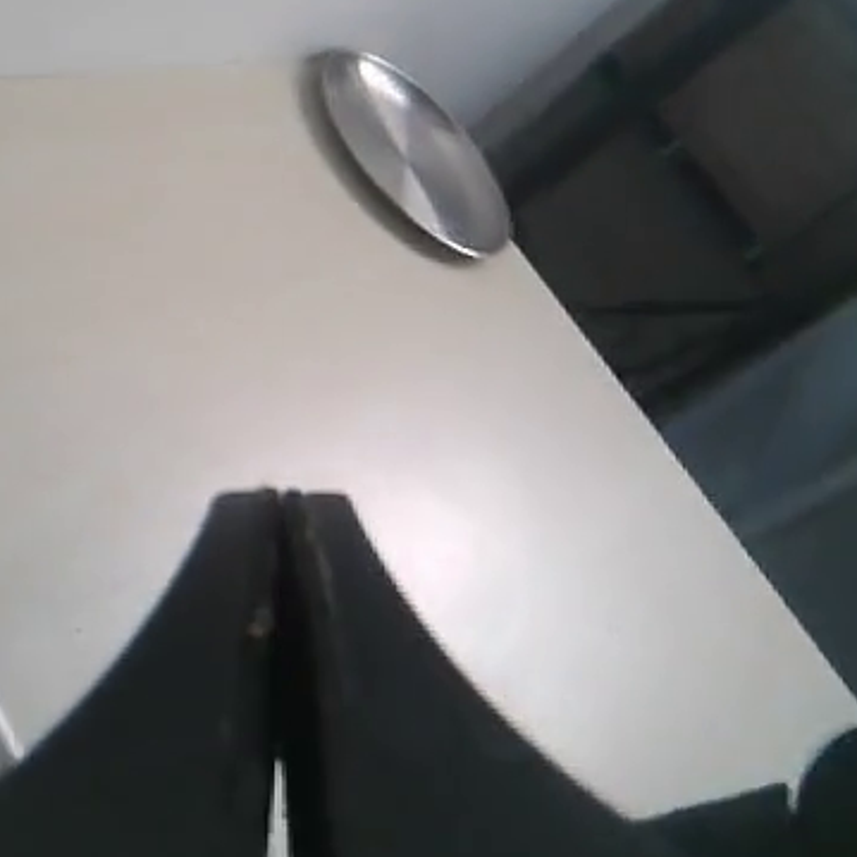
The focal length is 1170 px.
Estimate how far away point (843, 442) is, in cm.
211.0
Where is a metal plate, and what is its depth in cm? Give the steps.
Position in the image: (411, 149)
Edge pixels: (321, 58), (505, 242)
Size in pixels = √((505 - 321)² + (242 - 58)²) = 260 px
True size ≈ 20.5 cm
Depth = focal length × true size / size in pixels = 1170 × 20.5 / 260 = 92.2 cm
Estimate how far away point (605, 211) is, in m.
3.503
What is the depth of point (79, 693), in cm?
44.4
